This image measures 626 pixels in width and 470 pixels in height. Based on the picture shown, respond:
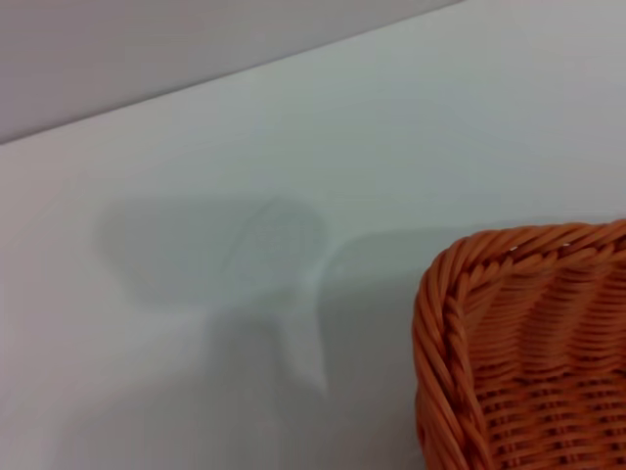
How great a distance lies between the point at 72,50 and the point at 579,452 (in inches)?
11.03

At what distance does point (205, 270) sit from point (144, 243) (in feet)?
0.109

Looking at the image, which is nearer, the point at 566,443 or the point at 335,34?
the point at 566,443

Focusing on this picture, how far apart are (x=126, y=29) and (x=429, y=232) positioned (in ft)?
0.570

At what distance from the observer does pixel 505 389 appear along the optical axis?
0.840 ft

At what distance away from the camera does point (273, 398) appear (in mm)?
265

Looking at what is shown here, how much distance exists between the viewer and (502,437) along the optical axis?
9.79 inches

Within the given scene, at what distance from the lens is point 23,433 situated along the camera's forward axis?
0.254m

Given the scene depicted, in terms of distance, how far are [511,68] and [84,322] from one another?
0.874 ft

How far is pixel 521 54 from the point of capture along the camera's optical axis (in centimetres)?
34.8

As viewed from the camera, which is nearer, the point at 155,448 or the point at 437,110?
the point at 155,448

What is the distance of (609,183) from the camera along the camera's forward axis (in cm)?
31.8

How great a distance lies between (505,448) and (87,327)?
0.617 ft

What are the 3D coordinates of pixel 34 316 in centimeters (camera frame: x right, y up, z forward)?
(-12.3, -3.6, 27.2)

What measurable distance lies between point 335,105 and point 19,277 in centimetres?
18.1

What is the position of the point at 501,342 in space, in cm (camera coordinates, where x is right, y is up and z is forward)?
(8.2, -4.4, 25.2)

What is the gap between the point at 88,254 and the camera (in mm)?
286

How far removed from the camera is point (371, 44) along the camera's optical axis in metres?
0.345

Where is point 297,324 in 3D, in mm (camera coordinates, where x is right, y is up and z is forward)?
(-4, -41, 278)

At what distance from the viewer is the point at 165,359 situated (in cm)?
26.9
